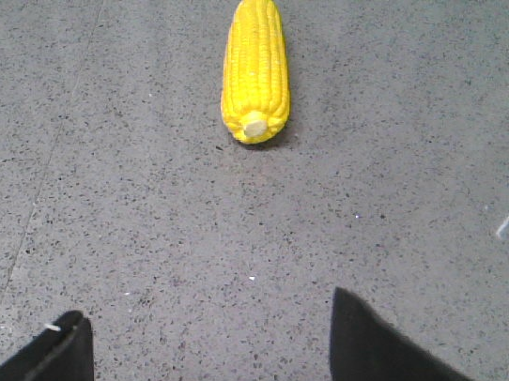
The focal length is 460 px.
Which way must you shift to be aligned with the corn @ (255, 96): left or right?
right

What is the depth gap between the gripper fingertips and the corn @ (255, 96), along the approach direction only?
8.9 inches

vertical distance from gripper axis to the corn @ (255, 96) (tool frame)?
1.4 inches up

